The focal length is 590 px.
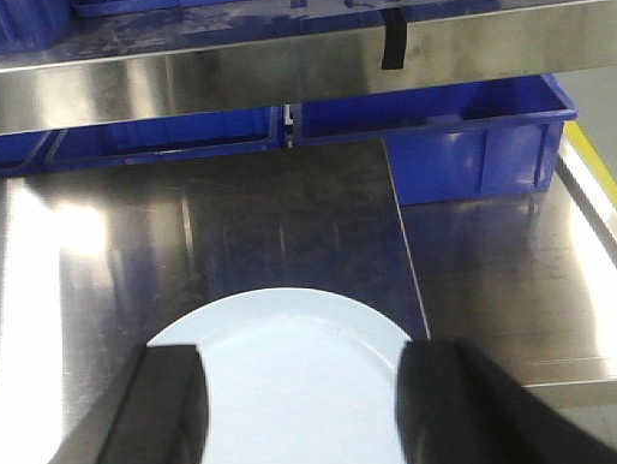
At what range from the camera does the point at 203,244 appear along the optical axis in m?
0.456

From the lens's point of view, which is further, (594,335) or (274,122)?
(274,122)

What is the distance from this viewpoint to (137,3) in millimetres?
632

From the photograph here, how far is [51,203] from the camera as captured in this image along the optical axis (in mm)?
518

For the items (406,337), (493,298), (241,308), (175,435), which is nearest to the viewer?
(175,435)

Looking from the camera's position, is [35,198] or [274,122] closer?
[35,198]

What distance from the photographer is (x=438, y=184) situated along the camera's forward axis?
1.093 meters

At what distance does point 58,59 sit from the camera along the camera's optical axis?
501mm

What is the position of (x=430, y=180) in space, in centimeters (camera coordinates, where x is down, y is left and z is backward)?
(-9.4, -22.1, -108.6)

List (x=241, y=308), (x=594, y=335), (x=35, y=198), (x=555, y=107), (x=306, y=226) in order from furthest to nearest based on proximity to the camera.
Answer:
(x=555, y=107) → (x=594, y=335) → (x=35, y=198) → (x=306, y=226) → (x=241, y=308)

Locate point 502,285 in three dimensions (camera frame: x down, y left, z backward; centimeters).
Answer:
(8.3, -30.4, -94.8)

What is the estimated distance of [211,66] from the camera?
0.495m

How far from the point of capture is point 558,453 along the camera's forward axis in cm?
7.7

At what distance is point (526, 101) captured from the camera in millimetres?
1133

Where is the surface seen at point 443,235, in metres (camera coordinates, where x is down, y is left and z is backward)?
(0.005, -0.237, -1.057)

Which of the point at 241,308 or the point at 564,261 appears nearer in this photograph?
the point at 241,308

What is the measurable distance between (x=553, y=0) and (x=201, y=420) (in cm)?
48.3

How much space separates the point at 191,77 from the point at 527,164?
0.746 meters

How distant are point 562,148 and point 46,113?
1005mm

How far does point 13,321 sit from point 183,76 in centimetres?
23.5

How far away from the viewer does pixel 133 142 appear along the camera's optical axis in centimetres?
121.9

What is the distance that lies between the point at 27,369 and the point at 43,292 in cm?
7.1
